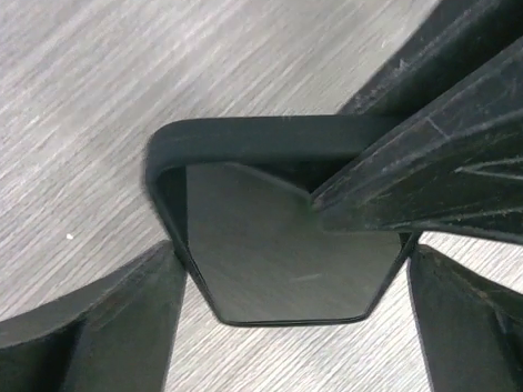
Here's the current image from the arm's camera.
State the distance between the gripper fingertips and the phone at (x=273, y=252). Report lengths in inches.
0.7 inches
